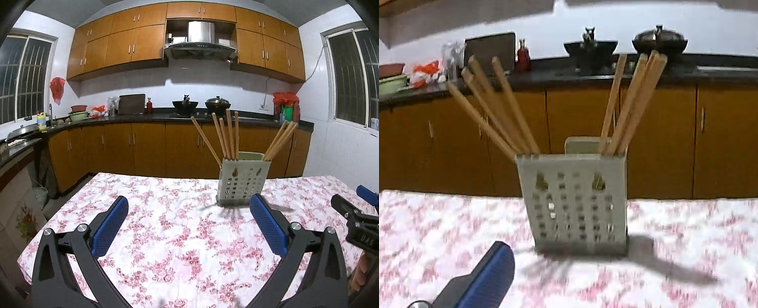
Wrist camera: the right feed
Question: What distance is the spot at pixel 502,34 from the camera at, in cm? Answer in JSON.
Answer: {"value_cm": 205.2}

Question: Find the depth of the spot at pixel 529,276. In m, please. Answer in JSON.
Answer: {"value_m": 0.366}

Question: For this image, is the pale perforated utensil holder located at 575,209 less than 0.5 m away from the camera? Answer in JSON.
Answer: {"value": true}

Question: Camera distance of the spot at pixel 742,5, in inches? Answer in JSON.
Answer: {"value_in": 64.3}

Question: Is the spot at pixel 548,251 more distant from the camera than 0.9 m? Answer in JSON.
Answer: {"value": false}

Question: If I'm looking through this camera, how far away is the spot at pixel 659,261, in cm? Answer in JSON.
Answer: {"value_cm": 36.5}

